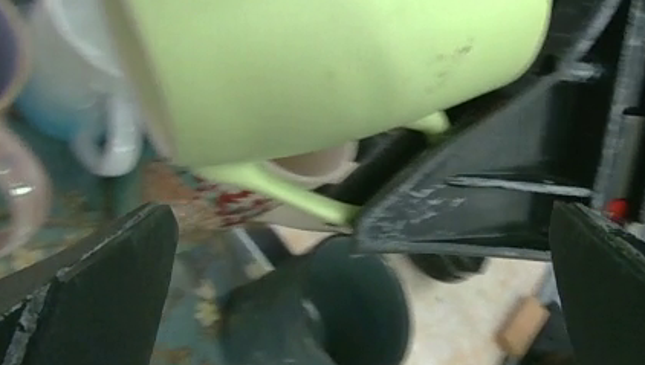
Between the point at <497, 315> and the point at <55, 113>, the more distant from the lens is the point at <497, 315>.
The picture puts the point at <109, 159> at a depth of 355 millimeters.
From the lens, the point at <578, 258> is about 130 millimeters away.
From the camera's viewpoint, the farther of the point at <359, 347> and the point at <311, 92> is the point at <359, 347>.
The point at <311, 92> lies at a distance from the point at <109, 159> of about 224 millimeters.
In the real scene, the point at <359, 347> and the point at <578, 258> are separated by 307 millimeters, point to point.
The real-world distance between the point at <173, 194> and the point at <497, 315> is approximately 378 millimeters.
